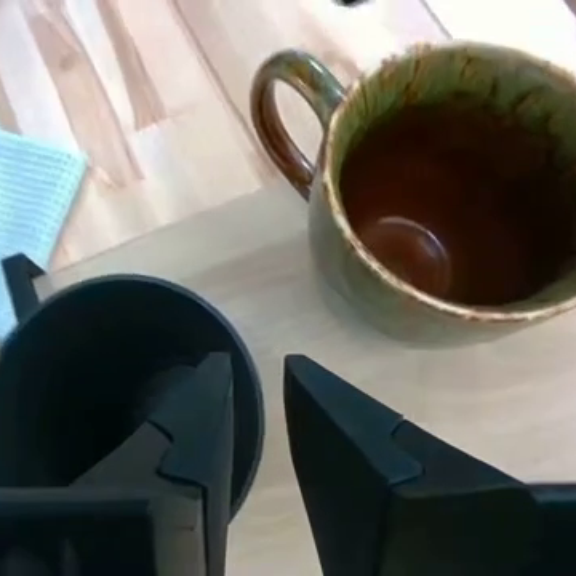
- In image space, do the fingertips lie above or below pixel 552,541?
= above
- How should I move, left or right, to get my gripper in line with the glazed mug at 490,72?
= right
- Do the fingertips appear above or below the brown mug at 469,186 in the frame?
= below
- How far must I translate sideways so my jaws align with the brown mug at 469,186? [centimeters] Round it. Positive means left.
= -10
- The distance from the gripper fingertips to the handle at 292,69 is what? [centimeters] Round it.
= 14
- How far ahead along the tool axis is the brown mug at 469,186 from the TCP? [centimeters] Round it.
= 14
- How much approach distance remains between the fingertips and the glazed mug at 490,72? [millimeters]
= 104
